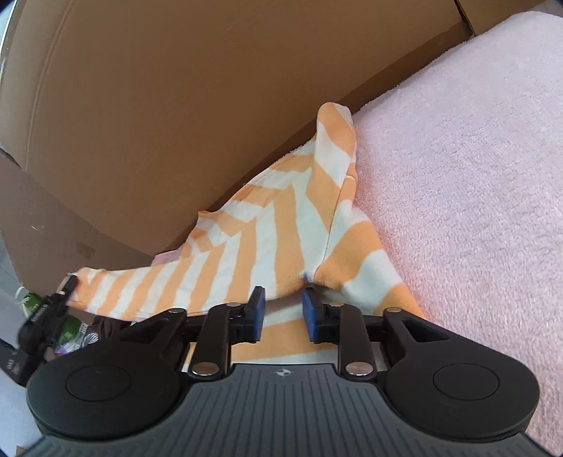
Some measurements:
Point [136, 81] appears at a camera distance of 9.1in.
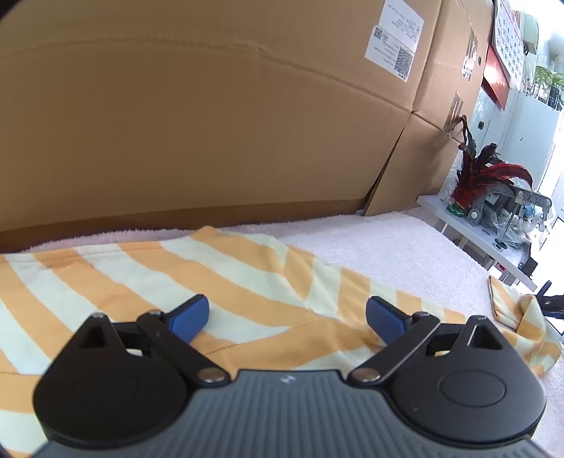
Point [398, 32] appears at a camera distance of 7.6in.
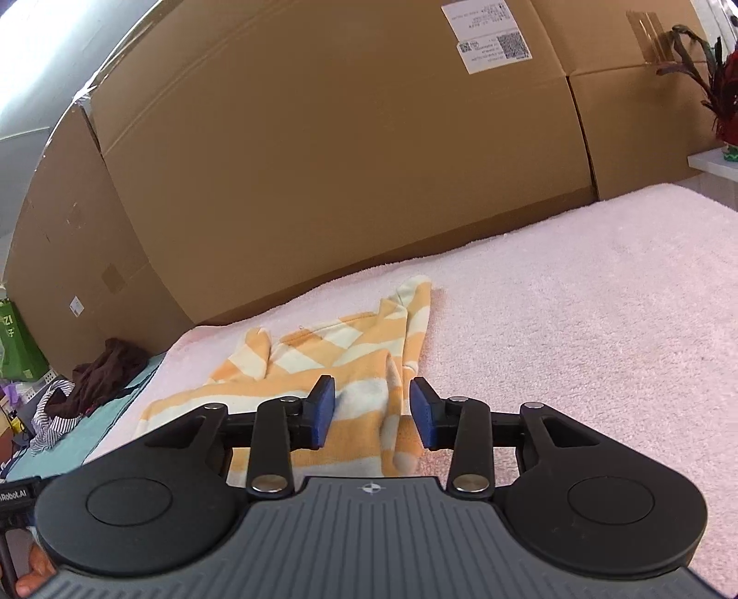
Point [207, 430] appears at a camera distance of 2.9in.
